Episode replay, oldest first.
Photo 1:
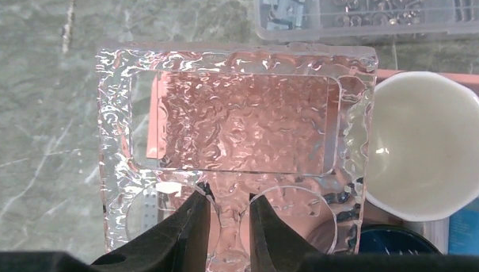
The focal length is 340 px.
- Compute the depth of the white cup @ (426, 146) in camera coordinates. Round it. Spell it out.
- Twenty-two centimetres
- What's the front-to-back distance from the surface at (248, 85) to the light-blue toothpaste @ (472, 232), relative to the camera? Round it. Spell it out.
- Thirteen centimetres
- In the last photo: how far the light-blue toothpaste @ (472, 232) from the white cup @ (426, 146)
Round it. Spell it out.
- Nine centimetres
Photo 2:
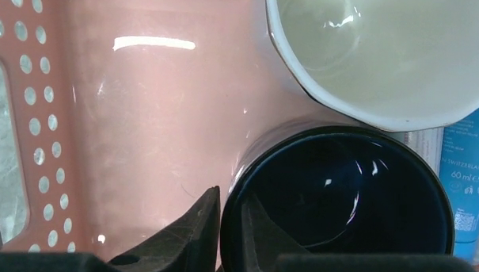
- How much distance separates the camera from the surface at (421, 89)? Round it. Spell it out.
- Eleven centimetres
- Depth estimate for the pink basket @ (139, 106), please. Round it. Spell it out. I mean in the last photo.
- Twenty centimetres
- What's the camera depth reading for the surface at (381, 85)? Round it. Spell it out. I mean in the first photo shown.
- Nineteen centimetres
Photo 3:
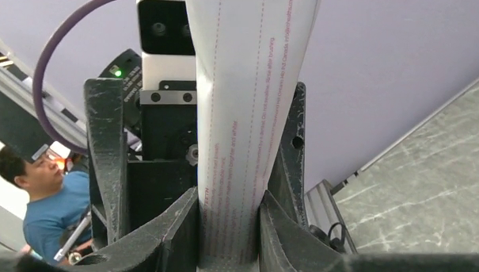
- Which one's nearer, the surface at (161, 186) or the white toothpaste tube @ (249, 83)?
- The white toothpaste tube @ (249, 83)
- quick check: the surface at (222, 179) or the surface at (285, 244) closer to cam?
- The surface at (285, 244)
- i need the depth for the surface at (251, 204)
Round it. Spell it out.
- Twelve centimetres
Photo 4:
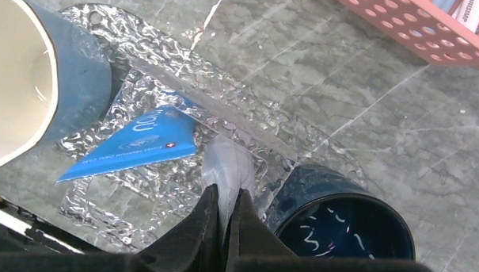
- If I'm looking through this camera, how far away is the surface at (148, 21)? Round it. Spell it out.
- Twenty-six centimetres
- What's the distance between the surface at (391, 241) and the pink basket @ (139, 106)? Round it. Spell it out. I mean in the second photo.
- Fifteen centimetres
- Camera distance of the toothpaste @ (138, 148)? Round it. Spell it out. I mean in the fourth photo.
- Fourteen centimetres
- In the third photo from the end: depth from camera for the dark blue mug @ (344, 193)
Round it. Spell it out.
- Nineteen centimetres
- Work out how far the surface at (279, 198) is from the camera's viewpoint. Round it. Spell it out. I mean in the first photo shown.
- Fourteen centimetres
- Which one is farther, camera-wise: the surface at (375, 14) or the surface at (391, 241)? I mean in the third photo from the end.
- The surface at (375, 14)
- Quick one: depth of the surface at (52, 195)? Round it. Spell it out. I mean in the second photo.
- Eighteen centimetres
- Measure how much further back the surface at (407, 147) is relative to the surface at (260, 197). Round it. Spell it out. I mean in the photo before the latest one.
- Fifty-seven centimetres
